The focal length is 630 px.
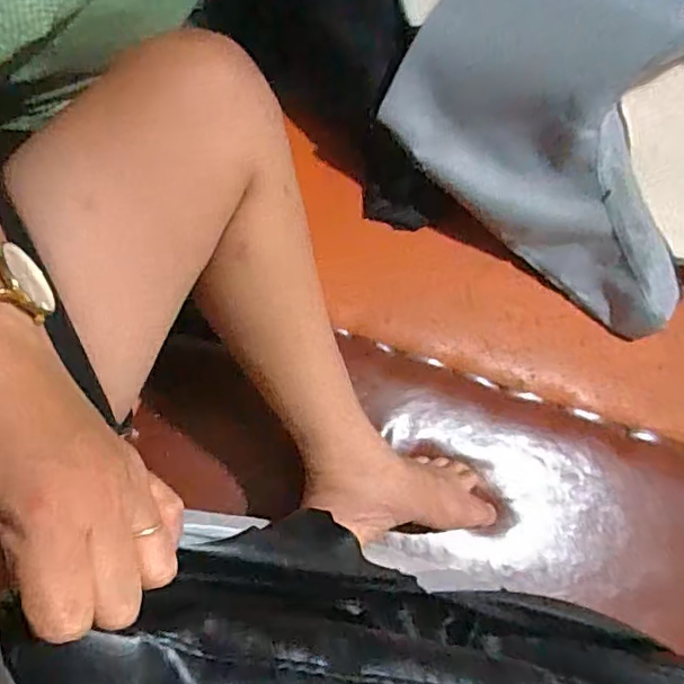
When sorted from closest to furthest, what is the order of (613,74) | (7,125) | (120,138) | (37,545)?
(37,545) < (120,138) < (7,125) < (613,74)

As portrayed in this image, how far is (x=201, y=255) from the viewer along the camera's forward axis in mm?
475

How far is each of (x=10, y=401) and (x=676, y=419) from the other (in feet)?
2.535

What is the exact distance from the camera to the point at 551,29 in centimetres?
68.9

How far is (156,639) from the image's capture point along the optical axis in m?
0.255

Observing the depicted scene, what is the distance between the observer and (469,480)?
0.724 m

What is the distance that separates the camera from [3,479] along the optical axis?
225mm

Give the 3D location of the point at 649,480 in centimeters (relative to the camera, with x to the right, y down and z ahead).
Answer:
(33.4, 15.1, 79.3)

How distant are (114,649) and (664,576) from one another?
674 millimetres

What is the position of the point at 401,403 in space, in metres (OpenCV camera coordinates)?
(0.061, 0.069, 0.765)

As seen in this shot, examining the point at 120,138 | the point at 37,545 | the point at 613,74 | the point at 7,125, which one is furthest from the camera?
the point at 613,74

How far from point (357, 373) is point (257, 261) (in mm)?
290

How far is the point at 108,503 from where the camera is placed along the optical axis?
24.4 cm

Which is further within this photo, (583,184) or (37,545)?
(583,184)

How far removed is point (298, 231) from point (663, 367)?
0.526 metres

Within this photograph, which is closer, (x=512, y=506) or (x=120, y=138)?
(x=120, y=138)

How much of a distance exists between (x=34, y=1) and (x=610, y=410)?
0.727 m

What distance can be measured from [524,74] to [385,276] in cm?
26.7

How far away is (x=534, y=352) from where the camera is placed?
2.642 feet

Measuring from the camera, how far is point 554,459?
0.779 metres

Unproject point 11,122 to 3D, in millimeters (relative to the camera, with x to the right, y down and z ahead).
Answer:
(-302, -202, 526)

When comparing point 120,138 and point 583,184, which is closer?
point 120,138

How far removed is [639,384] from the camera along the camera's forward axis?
819 millimetres
